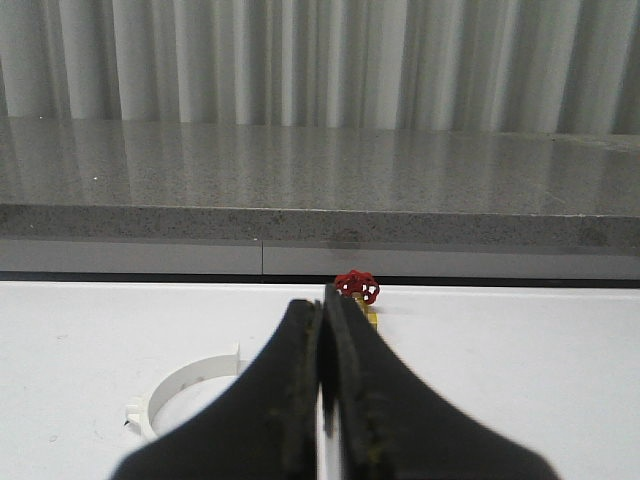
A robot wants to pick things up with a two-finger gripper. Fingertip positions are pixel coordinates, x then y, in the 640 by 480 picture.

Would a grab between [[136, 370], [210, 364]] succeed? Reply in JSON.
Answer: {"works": false, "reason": "finger_hits_object"}

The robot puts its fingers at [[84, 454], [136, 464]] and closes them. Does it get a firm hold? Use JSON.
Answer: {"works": false, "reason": "misses"}

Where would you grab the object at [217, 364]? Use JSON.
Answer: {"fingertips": [[127, 393], [205, 388]]}

